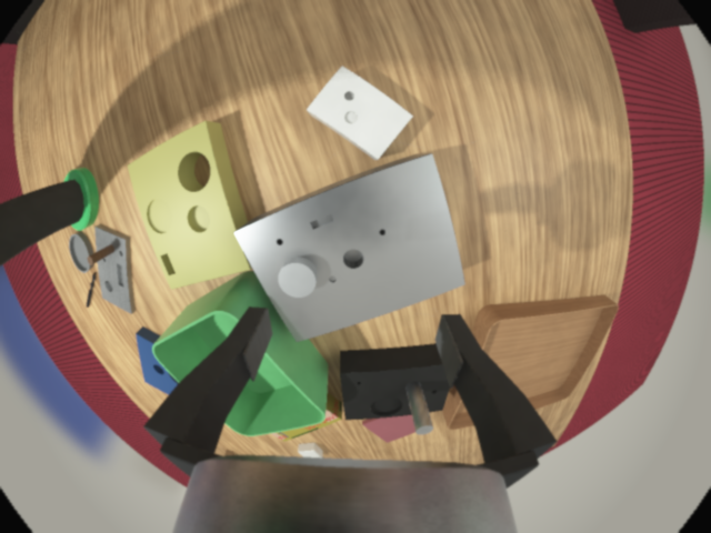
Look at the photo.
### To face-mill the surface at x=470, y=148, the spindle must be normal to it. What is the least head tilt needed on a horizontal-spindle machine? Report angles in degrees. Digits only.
90

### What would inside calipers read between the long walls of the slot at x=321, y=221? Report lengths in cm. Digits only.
0.6

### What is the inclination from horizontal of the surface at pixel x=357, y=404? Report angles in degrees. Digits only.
0

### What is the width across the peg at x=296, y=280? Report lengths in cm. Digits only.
3.1

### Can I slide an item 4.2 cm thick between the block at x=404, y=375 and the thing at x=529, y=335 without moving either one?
no

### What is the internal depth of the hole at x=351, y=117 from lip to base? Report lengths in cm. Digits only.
0.3

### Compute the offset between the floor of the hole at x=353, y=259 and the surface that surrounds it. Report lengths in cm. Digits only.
1.5

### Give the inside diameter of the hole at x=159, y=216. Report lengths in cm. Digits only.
3.7

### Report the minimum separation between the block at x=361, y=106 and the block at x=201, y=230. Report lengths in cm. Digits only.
9.1

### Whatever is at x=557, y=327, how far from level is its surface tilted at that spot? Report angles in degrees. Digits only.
0

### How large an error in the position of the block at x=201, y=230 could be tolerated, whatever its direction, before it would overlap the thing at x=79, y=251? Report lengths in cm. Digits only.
17.2

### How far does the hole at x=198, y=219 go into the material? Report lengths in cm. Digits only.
0.8

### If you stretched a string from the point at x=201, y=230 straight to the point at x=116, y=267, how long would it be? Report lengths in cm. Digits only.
18.4

